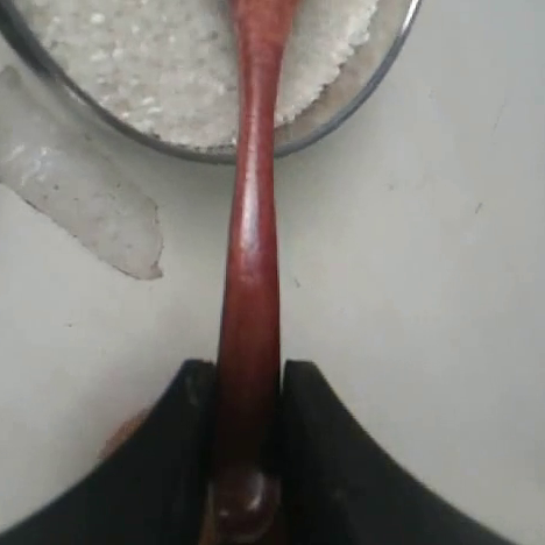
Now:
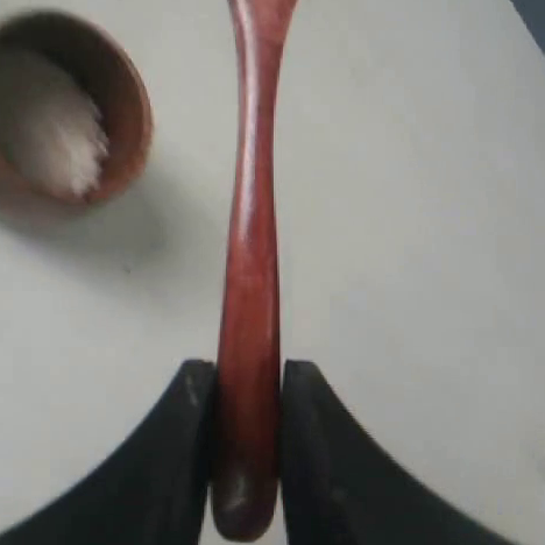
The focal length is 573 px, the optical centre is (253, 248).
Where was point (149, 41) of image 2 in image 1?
[317, 318]
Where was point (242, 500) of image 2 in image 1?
moved
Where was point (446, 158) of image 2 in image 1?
[531, 392]
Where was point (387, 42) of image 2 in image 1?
[528, 283]
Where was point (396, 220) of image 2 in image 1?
[466, 459]
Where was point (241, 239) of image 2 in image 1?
moved
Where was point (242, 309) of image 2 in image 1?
moved
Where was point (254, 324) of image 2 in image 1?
moved
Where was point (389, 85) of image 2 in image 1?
[513, 327]
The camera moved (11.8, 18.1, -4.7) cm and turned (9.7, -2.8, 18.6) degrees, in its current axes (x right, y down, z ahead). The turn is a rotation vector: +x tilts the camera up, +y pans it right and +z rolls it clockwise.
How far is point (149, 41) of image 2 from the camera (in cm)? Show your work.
Match in image 1: (317, 318)
Lens distortion: small
Corrected for the turn = (317, 318) rotated by (-9.7, 2.8, -18.6) degrees = (384, 389)
Shift in y = 389 - 41 = 348 px
Pixels from centre = 389 - 248 = 141 px
Depth = (focal length × move down - pixels from centre × move ahead) / shift = (573 × 18.1 - 141 × (-4.7)) / 348 = (10371.3 - (-662.7)) / 348 = 11034 / 348 = 31.7 cm
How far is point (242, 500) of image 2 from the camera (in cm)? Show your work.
Match in image 1: it moved, so can't triangulate
Estimated depth ≈ 10.2 cm
